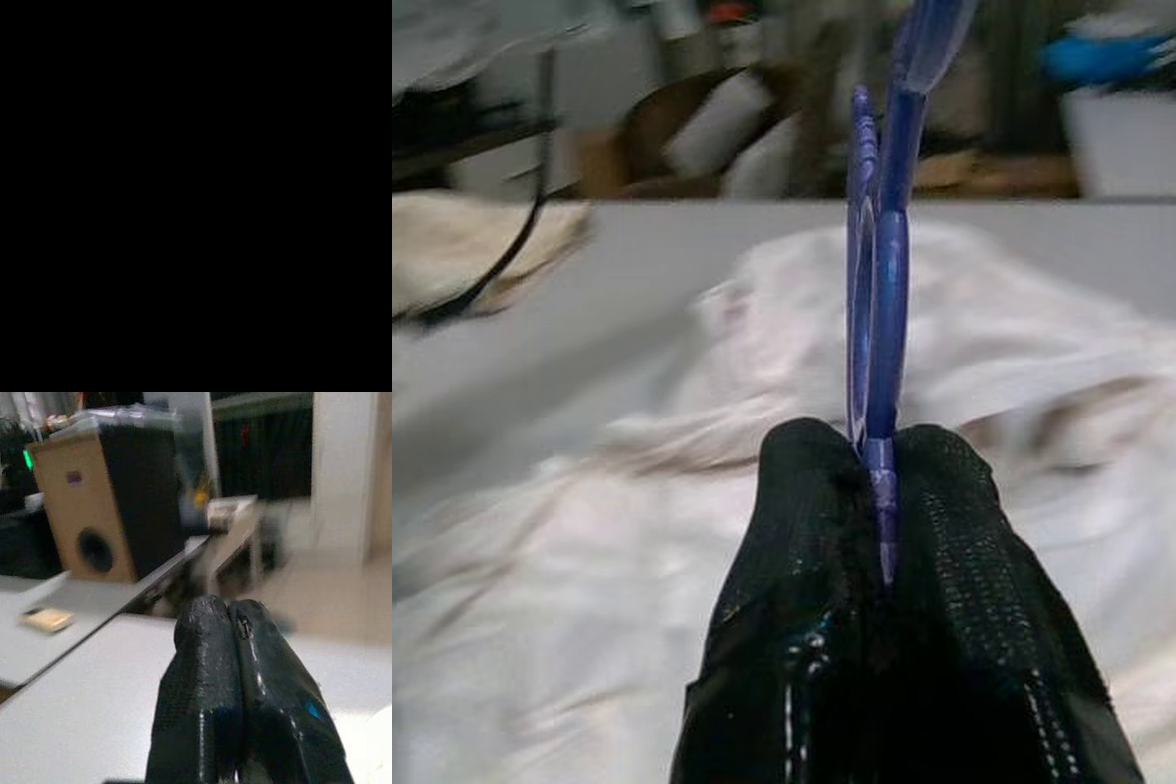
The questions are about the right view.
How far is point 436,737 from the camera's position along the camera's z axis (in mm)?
223

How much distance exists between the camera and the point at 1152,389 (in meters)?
0.270

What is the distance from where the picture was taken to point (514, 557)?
0.953ft

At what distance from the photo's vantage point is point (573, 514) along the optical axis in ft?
1.016

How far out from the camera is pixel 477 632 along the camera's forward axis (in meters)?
0.258

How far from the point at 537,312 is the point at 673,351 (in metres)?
0.155

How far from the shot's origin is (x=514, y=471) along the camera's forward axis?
349 mm

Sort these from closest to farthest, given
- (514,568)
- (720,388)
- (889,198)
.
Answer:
(889,198), (514,568), (720,388)

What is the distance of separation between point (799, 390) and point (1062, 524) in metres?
0.155

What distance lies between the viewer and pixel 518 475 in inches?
13.62

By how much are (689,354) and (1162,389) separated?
283 millimetres

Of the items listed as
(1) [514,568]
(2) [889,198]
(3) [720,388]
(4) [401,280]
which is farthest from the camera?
(4) [401,280]

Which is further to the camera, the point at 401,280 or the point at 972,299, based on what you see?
the point at 401,280

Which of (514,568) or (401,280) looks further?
(401,280)

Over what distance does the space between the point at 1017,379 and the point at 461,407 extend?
0.326m

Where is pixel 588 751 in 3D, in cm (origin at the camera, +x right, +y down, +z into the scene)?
(-6.1, 11.4, 21.3)

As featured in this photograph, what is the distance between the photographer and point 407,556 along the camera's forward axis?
0.986ft

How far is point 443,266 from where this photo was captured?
1.983 ft

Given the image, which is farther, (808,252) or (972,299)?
(808,252)

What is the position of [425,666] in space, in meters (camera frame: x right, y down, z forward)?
(-0.130, 0.100, 0.248)

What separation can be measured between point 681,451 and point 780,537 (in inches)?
10.35

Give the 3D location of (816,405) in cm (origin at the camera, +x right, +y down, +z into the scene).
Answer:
(1.7, 0.7, 33.5)
